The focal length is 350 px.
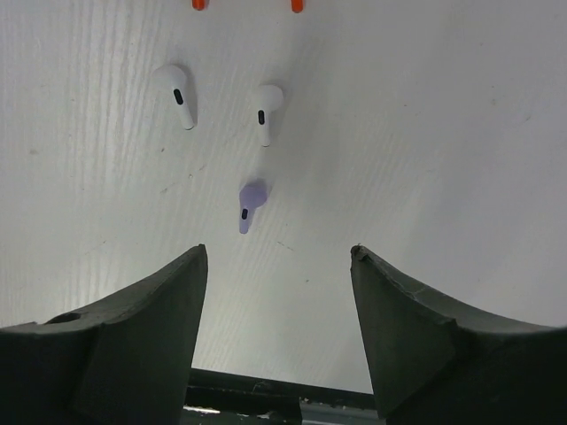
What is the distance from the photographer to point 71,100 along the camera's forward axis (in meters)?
0.177

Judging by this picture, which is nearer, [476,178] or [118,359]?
[118,359]

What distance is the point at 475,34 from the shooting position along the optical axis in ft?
0.591

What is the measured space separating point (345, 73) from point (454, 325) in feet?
0.496

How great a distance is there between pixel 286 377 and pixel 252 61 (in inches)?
9.68

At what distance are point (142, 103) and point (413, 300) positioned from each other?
163 millimetres

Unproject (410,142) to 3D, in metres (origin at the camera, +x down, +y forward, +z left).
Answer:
(-0.042, 0.204, -0.075)

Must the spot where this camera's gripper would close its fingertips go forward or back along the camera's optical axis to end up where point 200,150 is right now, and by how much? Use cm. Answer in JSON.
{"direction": "forward", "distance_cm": 4.6}

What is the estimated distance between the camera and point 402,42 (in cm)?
17.9

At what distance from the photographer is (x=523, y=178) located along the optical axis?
0.730 ft

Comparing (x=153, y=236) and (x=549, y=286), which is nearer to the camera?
(x=153, y=236)

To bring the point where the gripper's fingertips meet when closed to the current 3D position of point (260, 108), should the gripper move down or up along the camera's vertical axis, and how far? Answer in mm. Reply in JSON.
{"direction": "up", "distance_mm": 72}

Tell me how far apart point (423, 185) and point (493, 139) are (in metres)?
0.049

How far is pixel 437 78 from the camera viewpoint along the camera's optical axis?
18.8 cm

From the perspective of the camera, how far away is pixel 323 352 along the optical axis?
11.05 inches

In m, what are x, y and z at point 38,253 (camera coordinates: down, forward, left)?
(0.025, 0.215, 0.154)

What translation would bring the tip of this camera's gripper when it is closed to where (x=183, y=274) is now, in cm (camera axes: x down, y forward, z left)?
(0.3, -3.7, 3.0)

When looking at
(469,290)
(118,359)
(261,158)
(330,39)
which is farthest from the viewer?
(469,290)

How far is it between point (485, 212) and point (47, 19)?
27.2cm

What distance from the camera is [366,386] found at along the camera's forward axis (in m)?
0.306

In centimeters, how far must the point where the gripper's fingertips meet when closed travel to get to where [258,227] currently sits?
7.4

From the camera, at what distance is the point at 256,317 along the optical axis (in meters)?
0.256

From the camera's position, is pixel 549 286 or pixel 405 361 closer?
pixel 405 361

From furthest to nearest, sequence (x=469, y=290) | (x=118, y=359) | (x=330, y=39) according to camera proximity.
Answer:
(x=469, y=290), (x=330, y=39), (x=118, y=359)

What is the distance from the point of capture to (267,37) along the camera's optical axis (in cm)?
17.2

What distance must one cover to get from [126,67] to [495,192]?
23.3cm

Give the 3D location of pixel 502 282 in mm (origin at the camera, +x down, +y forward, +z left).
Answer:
(52, 263, -168)
